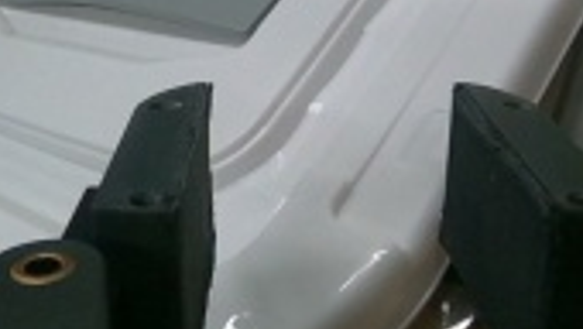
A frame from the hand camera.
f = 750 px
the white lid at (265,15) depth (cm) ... 16.3
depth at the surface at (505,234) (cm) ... 7.9
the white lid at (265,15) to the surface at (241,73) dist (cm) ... 1.9
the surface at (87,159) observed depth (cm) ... 16.5
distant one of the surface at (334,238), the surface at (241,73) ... surface at (241,73)
